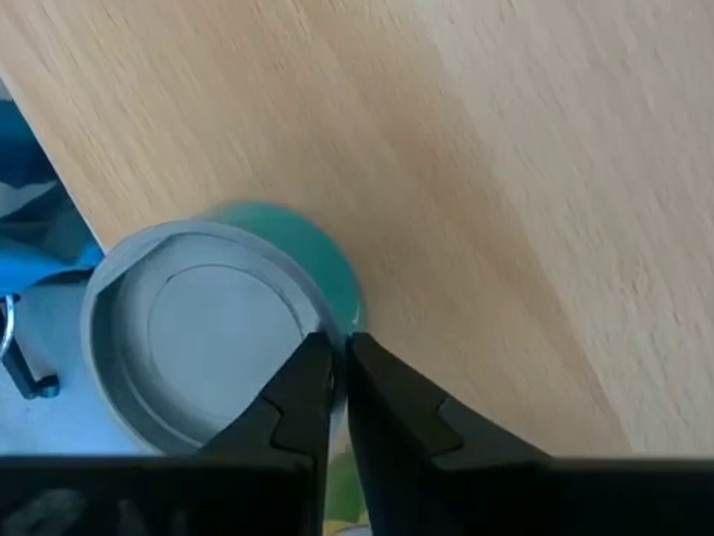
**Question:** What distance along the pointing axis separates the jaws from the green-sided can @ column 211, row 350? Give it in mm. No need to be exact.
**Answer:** 9

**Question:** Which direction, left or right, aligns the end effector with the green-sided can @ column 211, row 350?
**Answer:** left

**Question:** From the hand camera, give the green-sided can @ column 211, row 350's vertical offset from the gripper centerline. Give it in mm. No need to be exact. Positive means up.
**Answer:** -6

